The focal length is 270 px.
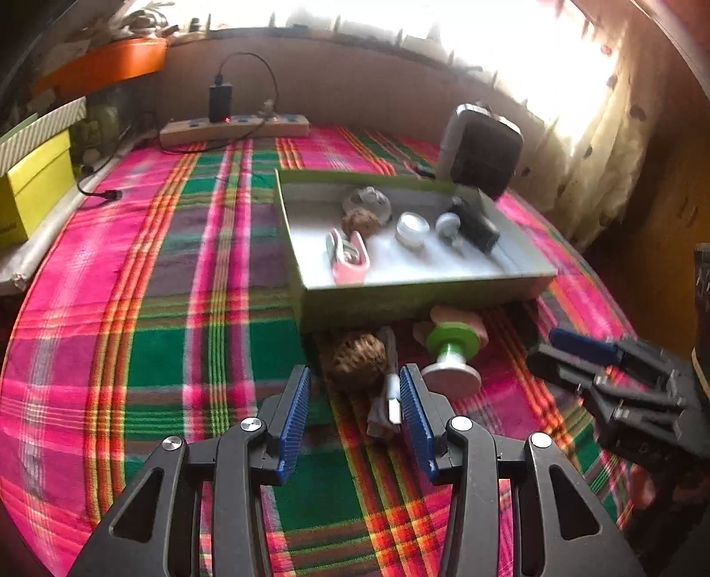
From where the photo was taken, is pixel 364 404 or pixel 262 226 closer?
pixel 364 404

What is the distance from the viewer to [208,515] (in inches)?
3.11

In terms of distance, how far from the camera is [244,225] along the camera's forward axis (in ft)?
0.67

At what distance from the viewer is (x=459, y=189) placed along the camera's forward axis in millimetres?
282

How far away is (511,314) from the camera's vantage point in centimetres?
20.9

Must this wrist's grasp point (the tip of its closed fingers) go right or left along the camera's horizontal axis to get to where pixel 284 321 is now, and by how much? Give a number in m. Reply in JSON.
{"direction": "left", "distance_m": 0.041}

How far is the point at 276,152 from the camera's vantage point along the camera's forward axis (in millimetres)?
323

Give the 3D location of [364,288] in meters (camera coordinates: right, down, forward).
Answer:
(0.005, -0.007, 0.136)

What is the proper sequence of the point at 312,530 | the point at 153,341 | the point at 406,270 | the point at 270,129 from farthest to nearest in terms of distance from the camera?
the point at 270,129, the point at 406,270, the point at 153,341, the point at 312,530

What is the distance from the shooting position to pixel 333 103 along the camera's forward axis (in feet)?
1.55

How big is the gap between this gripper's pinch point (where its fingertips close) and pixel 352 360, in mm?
12

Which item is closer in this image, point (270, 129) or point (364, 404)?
point (364, 404)

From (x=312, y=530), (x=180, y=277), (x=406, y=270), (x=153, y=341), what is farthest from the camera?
(x=406, y=270)

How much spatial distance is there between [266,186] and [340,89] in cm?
39.3

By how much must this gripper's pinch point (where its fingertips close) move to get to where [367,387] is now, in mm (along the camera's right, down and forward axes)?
(7, 11, 10)

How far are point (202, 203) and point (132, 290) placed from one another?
114 millimetres

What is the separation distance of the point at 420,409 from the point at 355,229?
14.9 cm

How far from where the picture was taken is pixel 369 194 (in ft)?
0.75

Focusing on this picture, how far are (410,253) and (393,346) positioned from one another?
105 millimetres

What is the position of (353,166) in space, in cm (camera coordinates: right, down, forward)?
(-0.2, -18.0, 33.3)

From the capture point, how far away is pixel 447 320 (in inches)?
5.98

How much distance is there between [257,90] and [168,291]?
50.7cm

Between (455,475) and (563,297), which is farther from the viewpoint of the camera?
(563,297)

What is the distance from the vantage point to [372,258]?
208 millimetres

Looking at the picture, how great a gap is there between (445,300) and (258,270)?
0.412 ft

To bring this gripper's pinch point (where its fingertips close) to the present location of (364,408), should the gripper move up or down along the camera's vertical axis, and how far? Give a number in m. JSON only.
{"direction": "down", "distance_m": 0.019}

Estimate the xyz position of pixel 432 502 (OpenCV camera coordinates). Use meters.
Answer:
(0.038, 0.098, 0.104)
